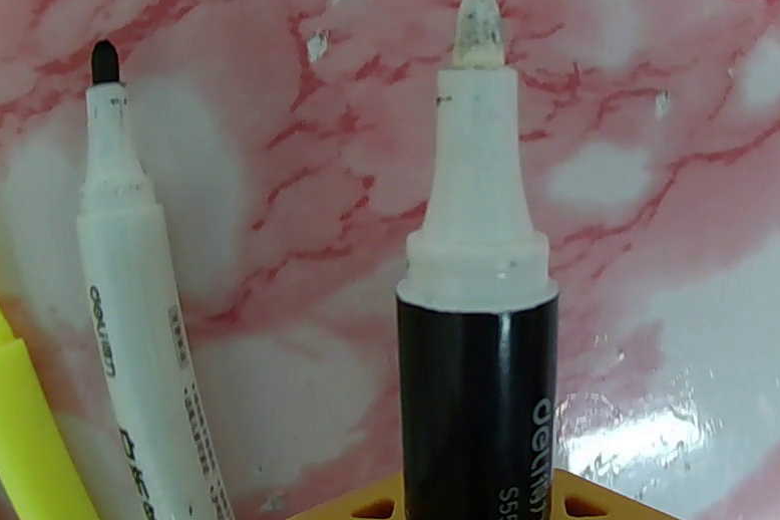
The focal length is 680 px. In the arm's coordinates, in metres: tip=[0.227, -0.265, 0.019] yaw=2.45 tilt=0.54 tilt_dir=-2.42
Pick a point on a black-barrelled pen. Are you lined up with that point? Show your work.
Black-barrelled pen: at (475, 367)
Going straight down, the gripper lands at: (440, 474)
Gap right in the image: about -0.001 m
Gap up in the image: about 0.026 m
Image right, in the arm's axes = (cos(yaw), sin(yaw)) = (cos(2.45), sin(2.45)) = (-0.770, 0.638)
Image up, in the arm's axes = (-sin(yaw), cos(yaw)) = (-0.638, -0.770)
Move = gap right * image right + gap up * image up = -0.001 * (-0.770, 0.638) + 0.026 * (-0.638, -0.770) = (-0.016, -0.021) m
Goal = tip + move = (0.227, -0.265) + (-0.016, -0.021) = (0.211, -0.286) m
Distance to move = sqrt((-0.016)^2 + (-0.021)^2) = 0.026 m
Lined up (within 0.02 m)? 0.026 >= 0.02, so no
